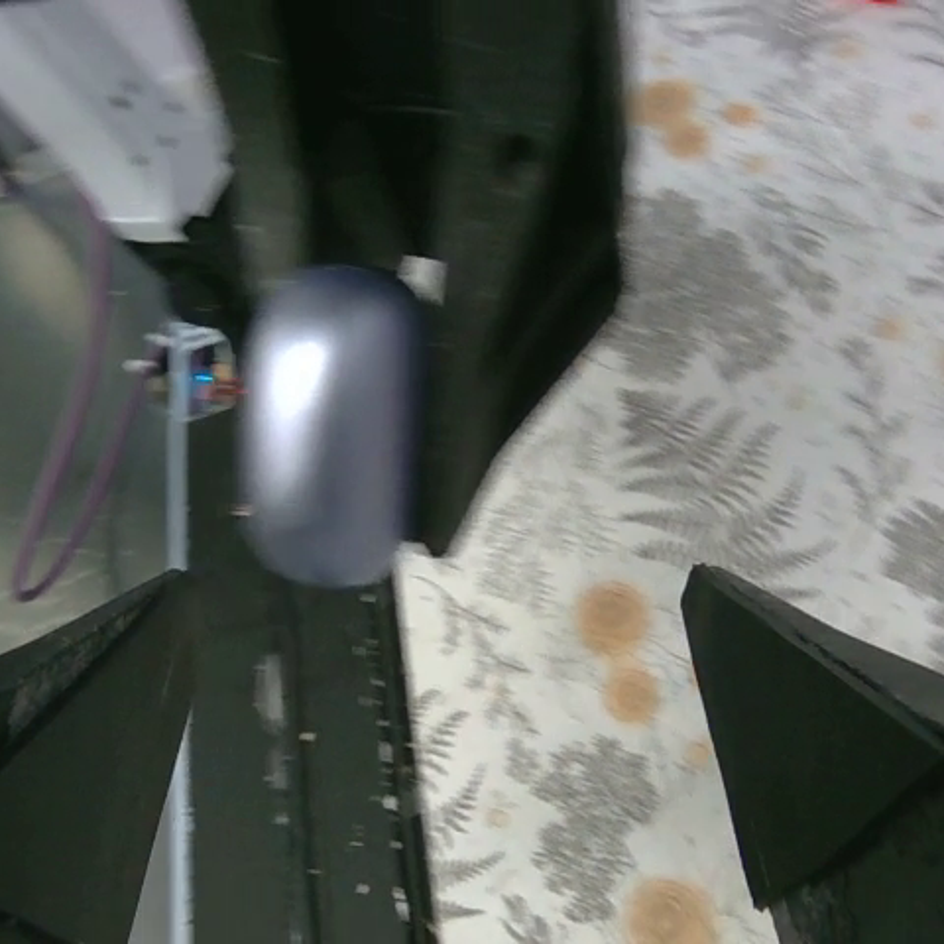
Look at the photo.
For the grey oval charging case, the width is 3.2cm.
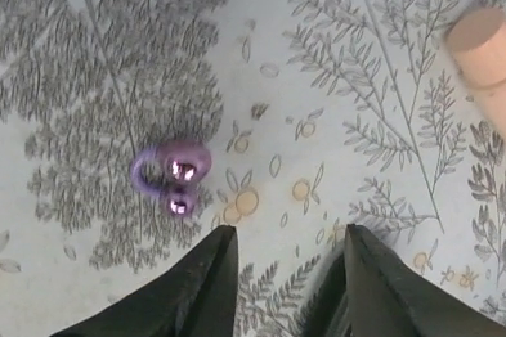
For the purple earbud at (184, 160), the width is 2.4cm.
